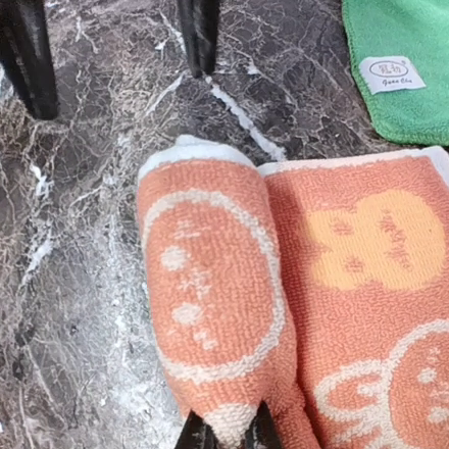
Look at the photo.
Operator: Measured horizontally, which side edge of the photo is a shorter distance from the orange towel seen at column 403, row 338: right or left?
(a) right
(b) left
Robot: a
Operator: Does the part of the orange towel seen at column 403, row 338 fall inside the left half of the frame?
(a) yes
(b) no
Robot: b
